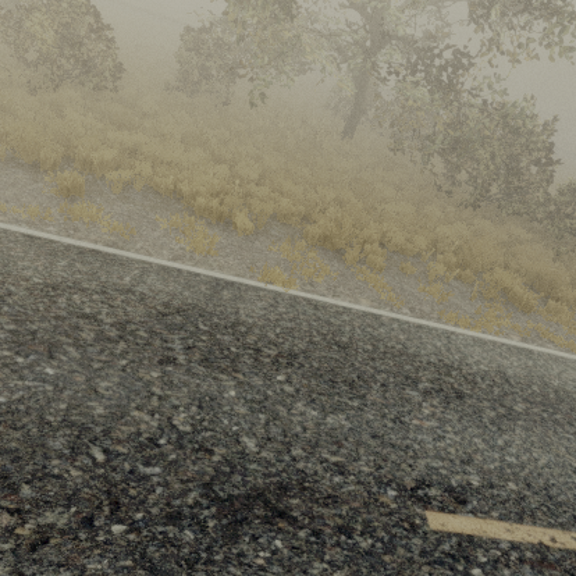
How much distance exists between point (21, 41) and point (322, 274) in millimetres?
10381

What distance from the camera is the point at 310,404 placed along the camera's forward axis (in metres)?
4.84

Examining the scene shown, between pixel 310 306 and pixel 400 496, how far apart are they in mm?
3115

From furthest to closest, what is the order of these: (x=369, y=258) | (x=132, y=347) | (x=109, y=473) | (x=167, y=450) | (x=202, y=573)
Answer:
(x=369, y=258), (x=132, y=347), (x=167, y=450), (x=109, y=473), (x=202, y=573)

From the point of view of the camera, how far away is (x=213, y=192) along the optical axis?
9300 mm

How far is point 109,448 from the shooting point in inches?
142

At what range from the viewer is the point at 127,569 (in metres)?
2.92

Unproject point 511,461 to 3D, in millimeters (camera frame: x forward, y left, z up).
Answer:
(5110, -2486, -1948)

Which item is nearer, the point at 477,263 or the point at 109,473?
the point at 109,473

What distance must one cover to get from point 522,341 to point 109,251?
728 cm

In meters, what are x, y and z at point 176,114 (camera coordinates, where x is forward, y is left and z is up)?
(13.30, 3.40, 5.19)

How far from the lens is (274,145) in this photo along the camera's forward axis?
1326 centimetres

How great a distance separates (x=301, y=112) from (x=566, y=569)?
17927 millimetres

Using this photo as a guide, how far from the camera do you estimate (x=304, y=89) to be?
1051 inches

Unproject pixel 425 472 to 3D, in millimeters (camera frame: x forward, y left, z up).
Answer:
(4541, -1367, -1863)

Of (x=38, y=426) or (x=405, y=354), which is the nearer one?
(x=38, y=426)

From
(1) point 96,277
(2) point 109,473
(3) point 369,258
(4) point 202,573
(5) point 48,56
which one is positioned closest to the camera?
(4) point 202,573

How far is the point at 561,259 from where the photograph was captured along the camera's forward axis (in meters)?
13.8

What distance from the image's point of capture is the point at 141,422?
12.9 ft

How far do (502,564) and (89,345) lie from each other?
4358 mm

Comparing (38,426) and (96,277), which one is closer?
(38,426)

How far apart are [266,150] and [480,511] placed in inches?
454

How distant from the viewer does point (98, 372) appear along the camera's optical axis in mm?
4245
